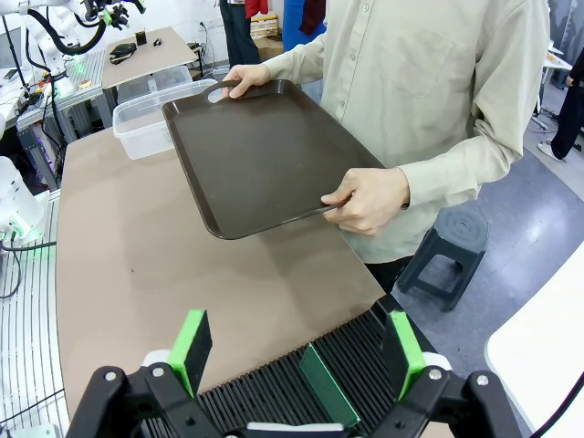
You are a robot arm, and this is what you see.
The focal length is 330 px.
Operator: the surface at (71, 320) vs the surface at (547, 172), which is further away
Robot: surface at (547, 172)
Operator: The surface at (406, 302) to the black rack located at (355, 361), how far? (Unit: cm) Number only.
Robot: 114.3
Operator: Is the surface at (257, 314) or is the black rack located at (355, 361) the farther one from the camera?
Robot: surface at (257, 314)
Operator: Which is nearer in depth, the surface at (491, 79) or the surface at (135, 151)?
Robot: surface at (491, 79)
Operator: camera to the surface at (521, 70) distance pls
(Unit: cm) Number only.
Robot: 34.7
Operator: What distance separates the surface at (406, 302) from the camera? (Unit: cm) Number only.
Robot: 149.9
